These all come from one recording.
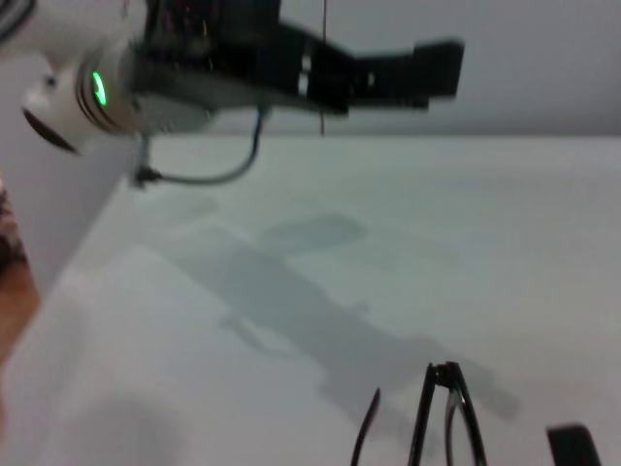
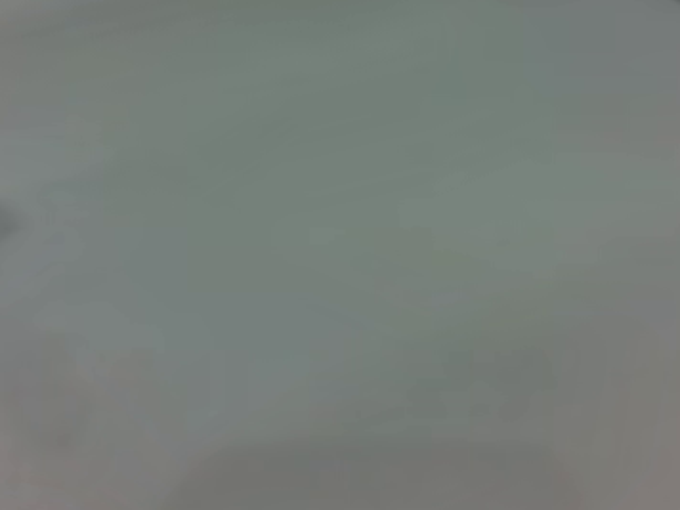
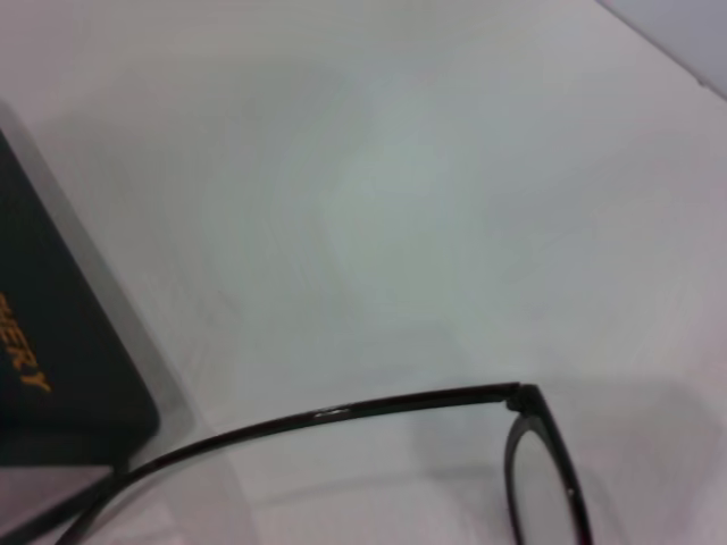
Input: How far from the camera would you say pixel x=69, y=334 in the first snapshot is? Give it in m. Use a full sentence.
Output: The camera sees pixel x=69, y=334 in the first snapshot at a depth of 0.400 metres.
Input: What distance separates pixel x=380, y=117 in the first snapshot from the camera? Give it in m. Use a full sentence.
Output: Looking through the camera, pixel x=380, y=117 in the first snapshot is about 0.690 metres away.
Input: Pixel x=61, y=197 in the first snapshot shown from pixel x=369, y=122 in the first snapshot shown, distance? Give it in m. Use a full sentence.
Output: Pixel x=61, y=197 in the first snapshot shown and pixel x=369, y=122 in the first snapshot shown sit about 0.375 metres from each other.
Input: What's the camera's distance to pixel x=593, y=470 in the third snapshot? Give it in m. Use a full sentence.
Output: Looking through the camera, pixel x=593, y=470 in the third snapshot is about 0.223 metres away.
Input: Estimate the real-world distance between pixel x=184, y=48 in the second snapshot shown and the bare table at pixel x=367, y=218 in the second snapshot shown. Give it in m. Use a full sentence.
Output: The direct distance between pixel x=184, y=48 in the second snapshot shown and the bare table at pixel x=367, y=218 in the second snapshot shown works out to 0.163 metres.
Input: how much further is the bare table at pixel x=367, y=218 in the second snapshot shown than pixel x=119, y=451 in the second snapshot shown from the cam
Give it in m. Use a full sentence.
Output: The distance from the camera to the bare table at pixel x=367, y=218 in the second snapshot shown exceeds that to pixel x=119, y=451 in the second snapshot shown by 0.085 metres.
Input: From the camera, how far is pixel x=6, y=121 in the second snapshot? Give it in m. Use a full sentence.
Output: Judging by eye, pixel x=6, y=121 in the second snapshot is 0.495 metres from the camera.
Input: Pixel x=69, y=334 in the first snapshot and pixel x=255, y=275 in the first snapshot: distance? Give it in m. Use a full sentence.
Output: The distance separating pixel x=69, y=334 in the first snapshot and pixel x=255, y=275 in the first snapshot is roughly 0.137 metres.
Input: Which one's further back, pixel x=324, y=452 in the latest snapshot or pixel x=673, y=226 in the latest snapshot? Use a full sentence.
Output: In terms of distance to the camera, between pixel x=324, y=452 in the latest snapshot and pixel x=673, y=226 in the latest snapshot the larger belongs to pixel x=673, y=226 in the latest snapshot.
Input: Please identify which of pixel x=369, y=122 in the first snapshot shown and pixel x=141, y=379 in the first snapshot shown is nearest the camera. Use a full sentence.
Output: Measured from the camera, the closer of pixel x=369, y=122 in the first snapshot shown and pixel x=141, y=379 in the first snapshot shown is pixel x=141, y=379 in the first snapshot shown.
